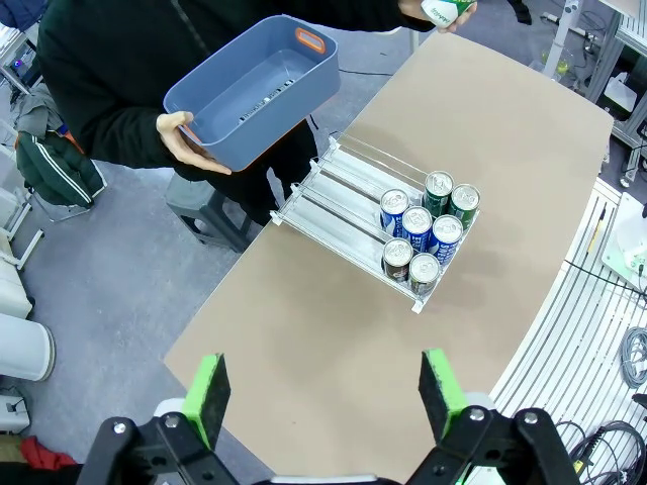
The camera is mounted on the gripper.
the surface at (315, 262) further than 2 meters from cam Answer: Nope
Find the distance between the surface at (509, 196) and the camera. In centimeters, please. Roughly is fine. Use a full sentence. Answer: From the lens, the surface at (509, 196) is about 73 centimeters away.
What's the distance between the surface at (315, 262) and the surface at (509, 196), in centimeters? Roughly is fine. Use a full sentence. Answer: Going straight from the surface at (315, 262) to the surface at (509, 196) covers 45 centimeters.
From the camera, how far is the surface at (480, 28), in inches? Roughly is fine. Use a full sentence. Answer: The distance from the camera to the surface at (480, 28) is 82 inches.
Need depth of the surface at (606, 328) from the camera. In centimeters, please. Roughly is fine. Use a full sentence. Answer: The distance between the lens and the surface at (606, 328) is 70 centimeters.
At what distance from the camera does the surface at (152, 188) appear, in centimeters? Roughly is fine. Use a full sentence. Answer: The depth of the surface at (152, 188) is 208 centimeters.
